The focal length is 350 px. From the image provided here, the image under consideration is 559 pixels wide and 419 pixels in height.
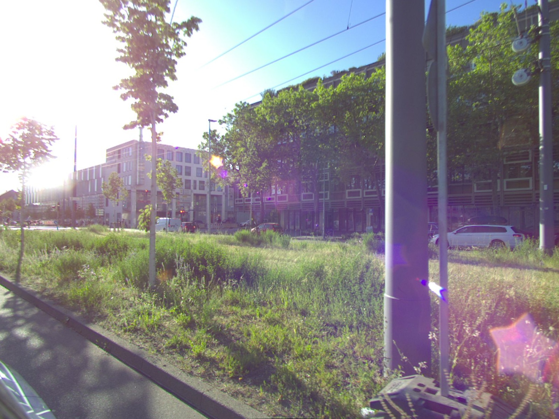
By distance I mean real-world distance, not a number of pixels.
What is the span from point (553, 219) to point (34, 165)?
124 feet

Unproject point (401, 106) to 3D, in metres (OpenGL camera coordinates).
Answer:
(1.01, 0.83, -2.85)

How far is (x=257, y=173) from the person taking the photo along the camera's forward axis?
20586 mm

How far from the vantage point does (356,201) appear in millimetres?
43054

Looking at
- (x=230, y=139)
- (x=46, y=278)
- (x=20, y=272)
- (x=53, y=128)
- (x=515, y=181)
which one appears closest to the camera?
(x=46, y=278)

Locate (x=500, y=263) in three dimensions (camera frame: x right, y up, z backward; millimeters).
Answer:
(6428, -1511, -9908)

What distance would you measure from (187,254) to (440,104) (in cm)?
654

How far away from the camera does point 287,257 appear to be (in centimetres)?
1151

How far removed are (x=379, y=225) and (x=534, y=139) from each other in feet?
69.1

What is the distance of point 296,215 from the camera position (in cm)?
5537

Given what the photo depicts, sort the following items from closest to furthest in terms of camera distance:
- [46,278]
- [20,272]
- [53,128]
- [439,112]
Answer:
[439,112] → [46,278] → [20,272] → [53,128]

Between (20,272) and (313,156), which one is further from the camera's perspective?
(313,156)

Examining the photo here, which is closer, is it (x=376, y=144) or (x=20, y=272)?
(x=20, y=272)

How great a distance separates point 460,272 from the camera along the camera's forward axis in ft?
25.9

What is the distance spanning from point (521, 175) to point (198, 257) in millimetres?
35087

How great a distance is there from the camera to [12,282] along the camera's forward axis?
25.2 ft

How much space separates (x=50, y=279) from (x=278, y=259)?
19.6 ft

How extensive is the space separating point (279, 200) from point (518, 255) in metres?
44.4

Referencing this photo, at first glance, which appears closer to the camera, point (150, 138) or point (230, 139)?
point (150, 138)

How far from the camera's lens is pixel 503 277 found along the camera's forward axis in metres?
6.92

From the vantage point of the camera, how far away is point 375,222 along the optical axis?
4712cm

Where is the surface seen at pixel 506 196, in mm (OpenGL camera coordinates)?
(21240, 1166, -31958)

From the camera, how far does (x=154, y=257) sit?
24.4 feet
